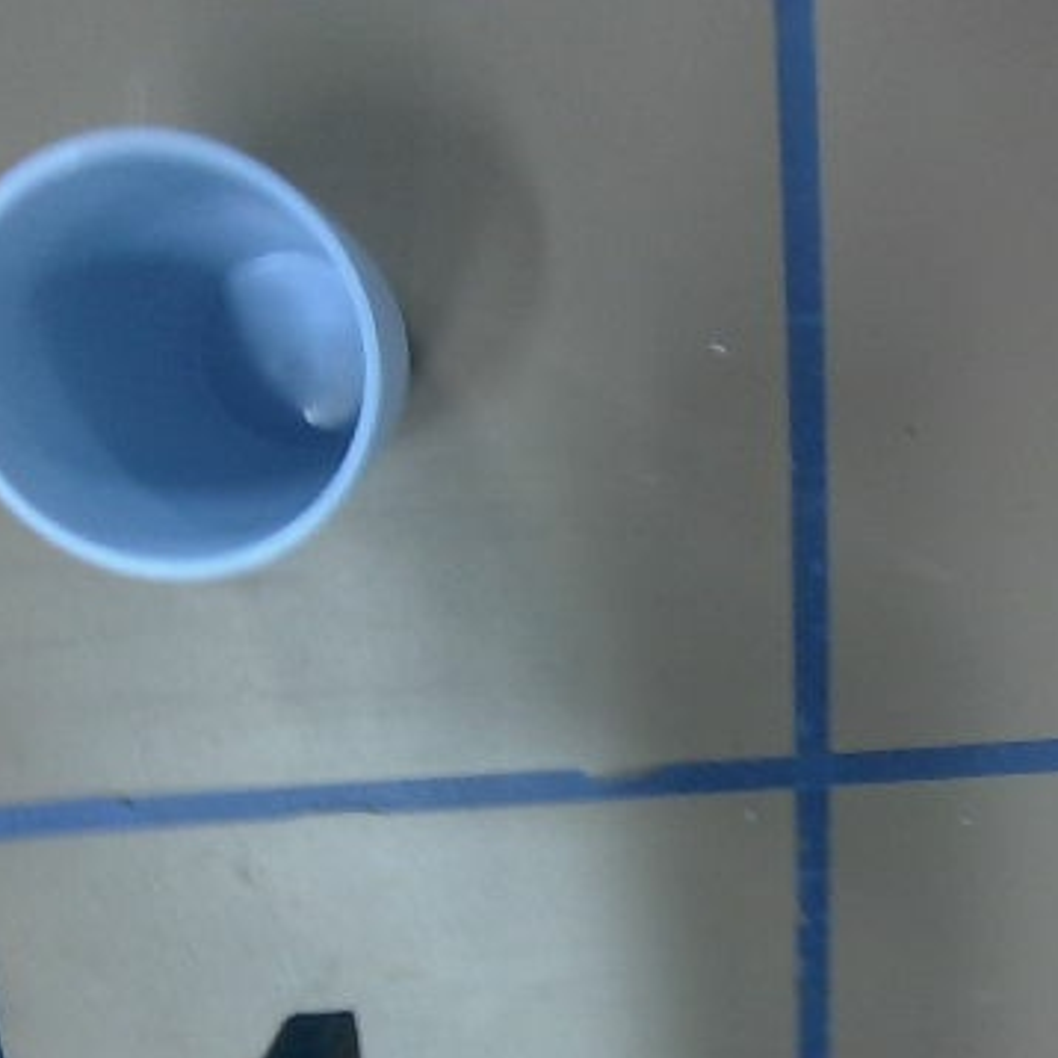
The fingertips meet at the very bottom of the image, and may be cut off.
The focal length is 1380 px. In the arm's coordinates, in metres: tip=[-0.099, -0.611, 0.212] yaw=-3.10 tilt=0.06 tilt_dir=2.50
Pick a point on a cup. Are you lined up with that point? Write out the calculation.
Cup: at (172, 350)
Going straight down, the gripper lands at: (695, 646)
Offset right in the image ≈ -0.126 m
Offset up in the image ≈ 0.080 m
Image right, in the arm's axes = (cos(yaw), sin(yaw)) = (cos(-3.10), sin(-3.10)) = (-0.999, -0.042)
Image up, in the arm's axes = (-sin(yaw), cos(yaw)) = (0.042, -0.999)
Move = offset right × image right + offset up × image up = -0.126 × (-0.999, -0.042) + 0.080 × (0.042, -0.999) = (0.129, -0.075) m
New position = tip + move = (-0.099, -0.611) + (0.129, -0.075) = (0.030, -0.686) m
Distance to move = √(0.129² + (-0.075)²) = 0.149 m
Lined up (within 0.02 m)? 0.149 ≥ 0.02, so no
